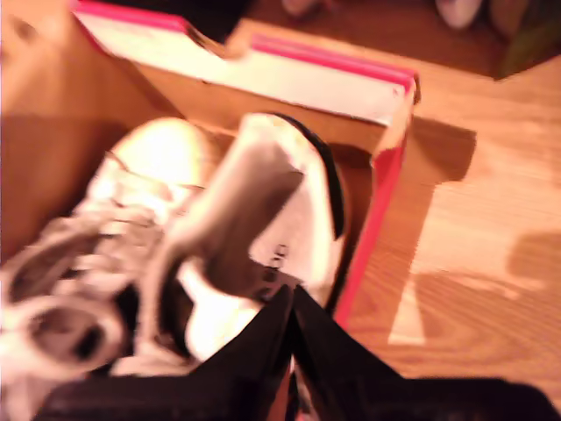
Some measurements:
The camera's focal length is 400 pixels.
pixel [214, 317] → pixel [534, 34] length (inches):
10
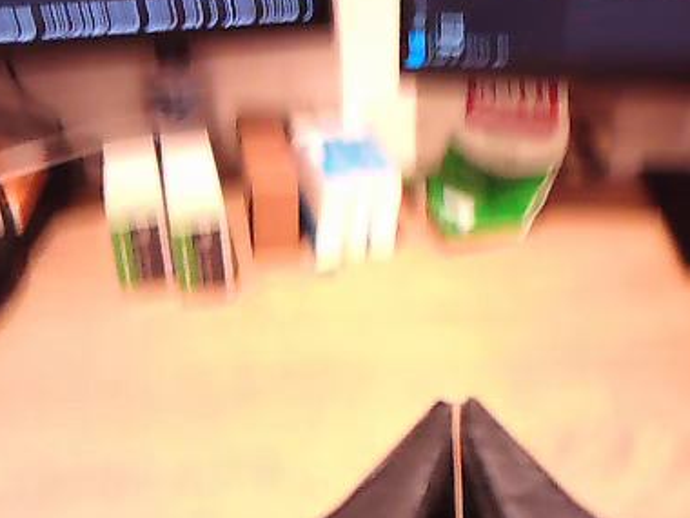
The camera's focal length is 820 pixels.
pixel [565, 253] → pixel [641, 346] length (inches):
4
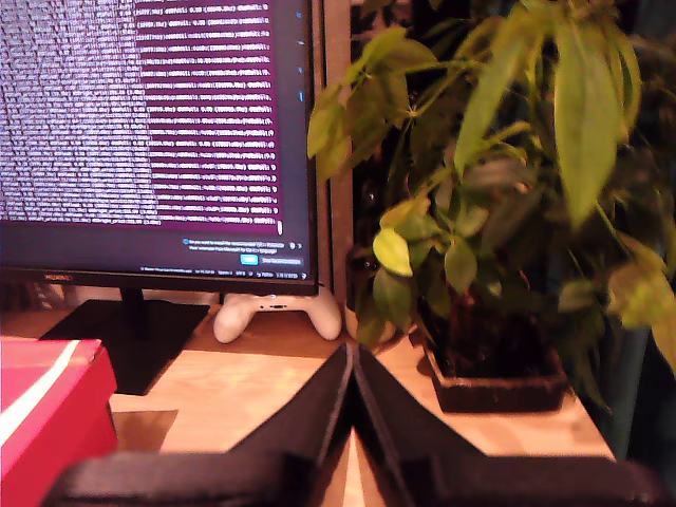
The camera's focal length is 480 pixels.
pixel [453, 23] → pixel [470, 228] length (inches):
10
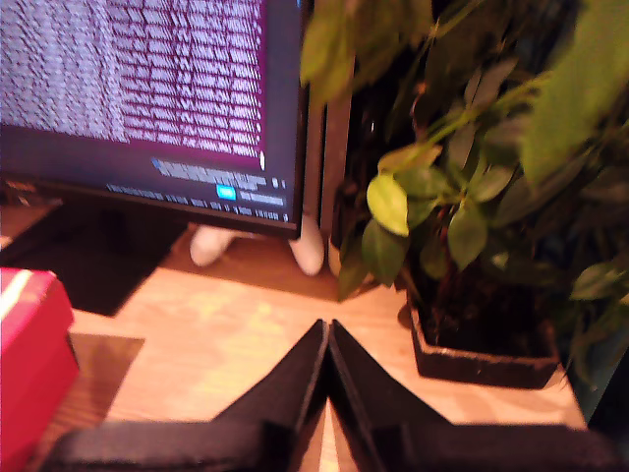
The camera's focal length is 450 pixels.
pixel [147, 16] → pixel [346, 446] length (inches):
13
